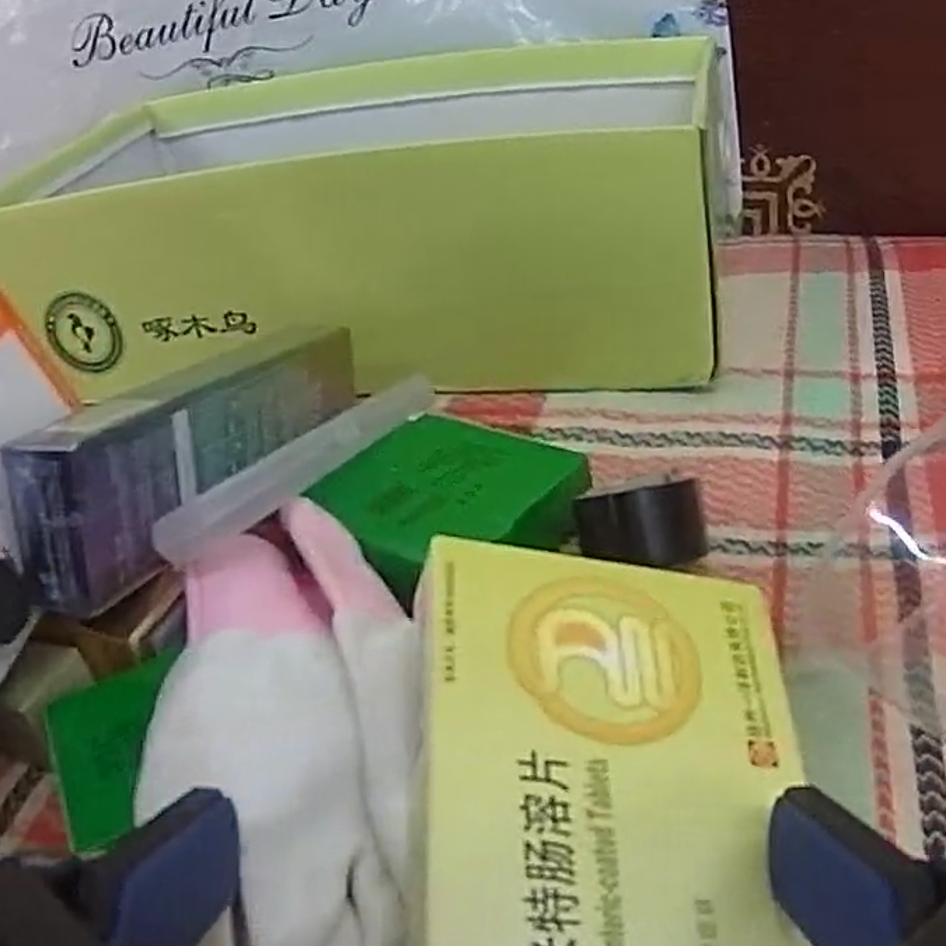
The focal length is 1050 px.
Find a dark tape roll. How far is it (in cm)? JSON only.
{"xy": [648, 526], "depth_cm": 24.4}
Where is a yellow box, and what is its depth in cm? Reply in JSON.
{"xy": [608, 722], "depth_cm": 15.2}
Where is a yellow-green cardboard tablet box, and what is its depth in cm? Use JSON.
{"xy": [499, 216], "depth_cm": 31.1}
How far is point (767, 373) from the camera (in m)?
0.345
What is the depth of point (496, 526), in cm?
26.2
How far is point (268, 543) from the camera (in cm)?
24.2
